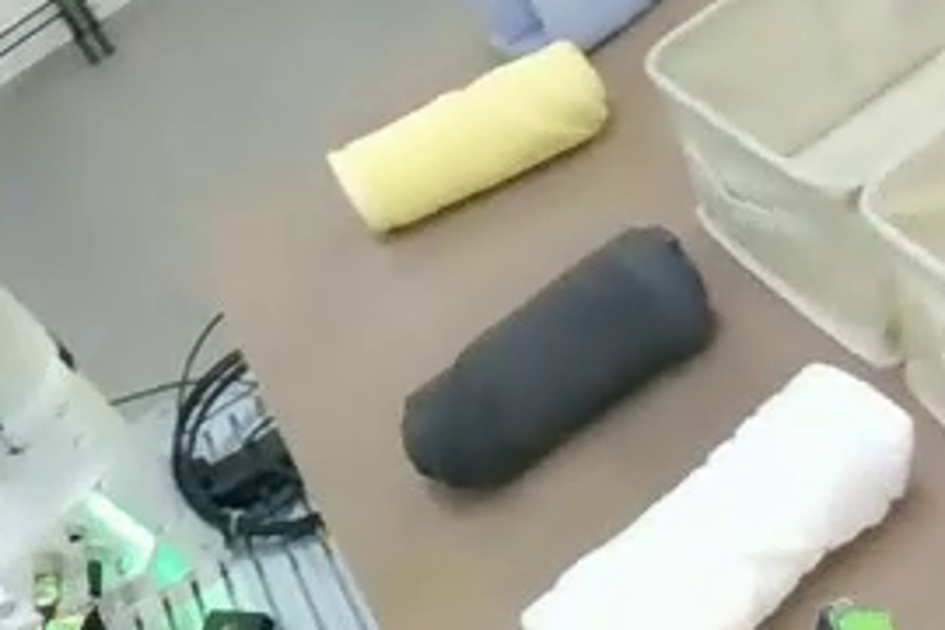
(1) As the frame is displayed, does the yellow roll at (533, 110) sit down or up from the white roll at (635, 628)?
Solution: Up.
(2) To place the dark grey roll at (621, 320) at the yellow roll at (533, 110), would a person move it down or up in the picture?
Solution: Up.
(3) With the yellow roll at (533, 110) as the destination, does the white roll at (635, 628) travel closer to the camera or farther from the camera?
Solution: Farther.
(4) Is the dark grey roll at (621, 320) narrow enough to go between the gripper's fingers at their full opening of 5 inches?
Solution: Yes.
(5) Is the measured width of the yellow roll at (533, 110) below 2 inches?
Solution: No.
